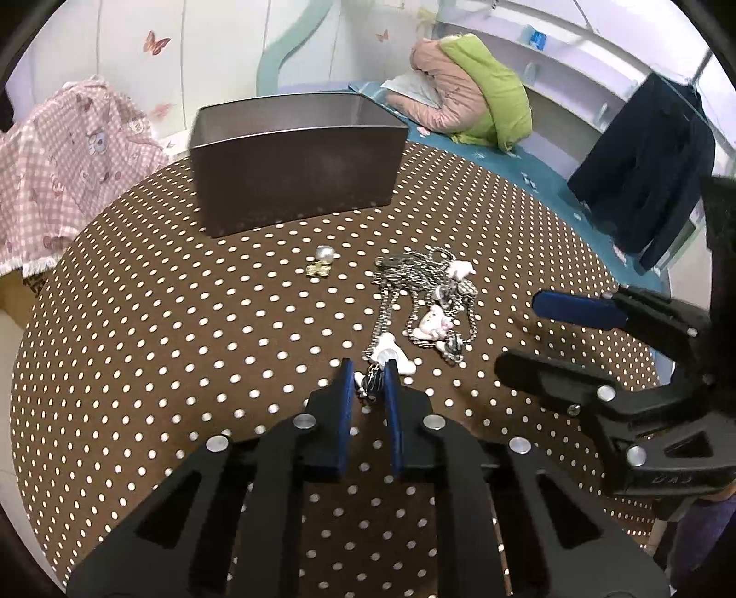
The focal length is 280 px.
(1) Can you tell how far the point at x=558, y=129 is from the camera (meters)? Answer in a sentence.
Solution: Seen from the camera, the point at x=558, y=129 lies at a depth of 1.057 m.
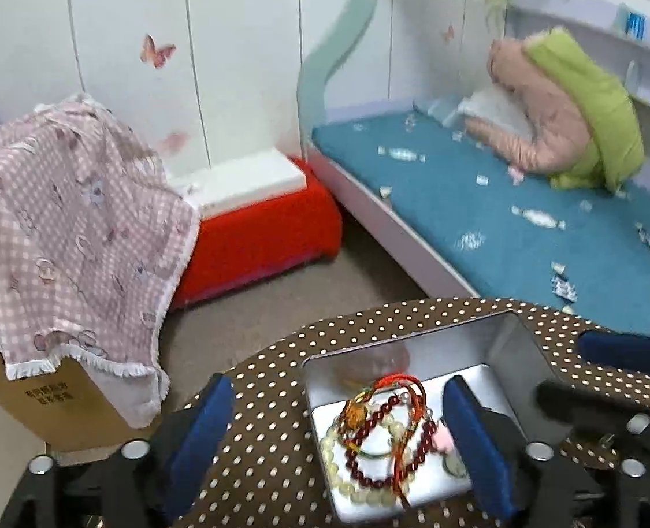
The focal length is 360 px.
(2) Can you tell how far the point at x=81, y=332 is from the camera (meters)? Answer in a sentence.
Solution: Seen from the camera, the point at x=81, y=332 lies at a depth of 0.535 m.
